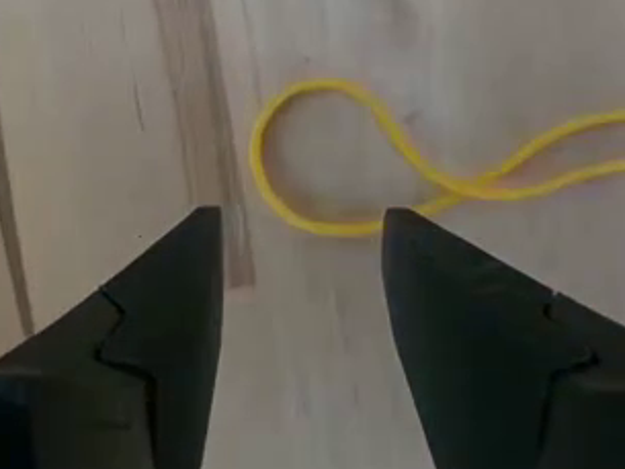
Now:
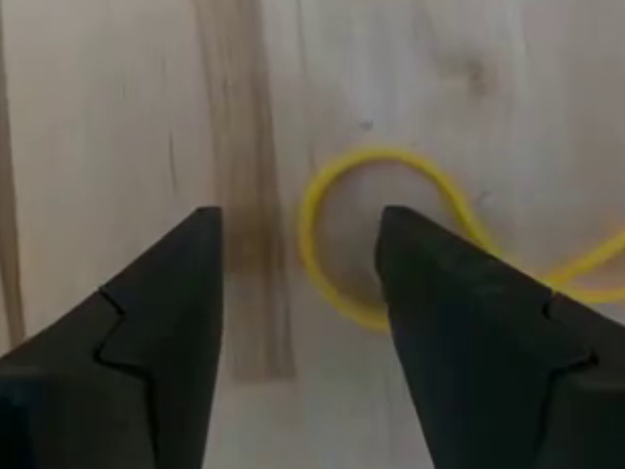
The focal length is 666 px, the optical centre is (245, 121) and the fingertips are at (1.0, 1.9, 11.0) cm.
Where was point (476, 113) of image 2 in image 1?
[400, 41]
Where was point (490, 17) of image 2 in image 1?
out of view
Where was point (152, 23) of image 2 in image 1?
out of view
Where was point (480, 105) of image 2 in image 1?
[403, 34]
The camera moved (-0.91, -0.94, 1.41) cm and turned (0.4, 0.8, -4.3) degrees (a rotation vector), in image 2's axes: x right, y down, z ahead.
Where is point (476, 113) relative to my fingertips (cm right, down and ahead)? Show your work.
Same point in image 1: (400, 41)
Lens distortion: small
Without the rotation = (400, 41) rotated by (-0.4, -0.8, 4.3) degrees = (395, 57)
Parallax in x = 395 − 476 = -81 px
Pixels from centre = 395 − 245 = 150 px
Depth = (focal length × move right − pixels from centre × move ahead) / parallax = (666 × (-0.91) − 150 × 1.41) / (-81) = (-606.06 − 211.5) / (-81) = -817.56 / (-81) = 10.1 cm
Right of the camera = (x − centre x) × depth / focal length = (476 − 245) × 10.1 / 666 = 3.5 cm
Down from the camera = (y − centre y) × depth / focal length = (113 − 121) × 10.1 / 666 = -0.1 cm
From the fingertips = (right, down, depth) − fingertips = (3.5, -0.1, 10.1) − (1.0, 1.9, 11.0) = (2.5, -2.0, -0.9) cm
Between the fingers? no
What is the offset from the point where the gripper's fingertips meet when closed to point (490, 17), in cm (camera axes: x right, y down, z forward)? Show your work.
Same point in image 1: out of view, so can't triangulate
Estimated depth ≈ 10.1 cm
Right of the camera = (x − centre x) × depth / focal length = (490 − 245) × 10.1 / 666 = 3.7 cm
Down from the camera = (y − centre y) × depth / focal length = (17 − 121) × 10.1 / 666 = -1.6 cm
From the fingertips = (right, down, depth) − fingertips = (3.7, -1.6, 10.1) − (1.0, 1.9, 11.0) = (2.7, -3.5, -0.9) cm
Between the fingers? no
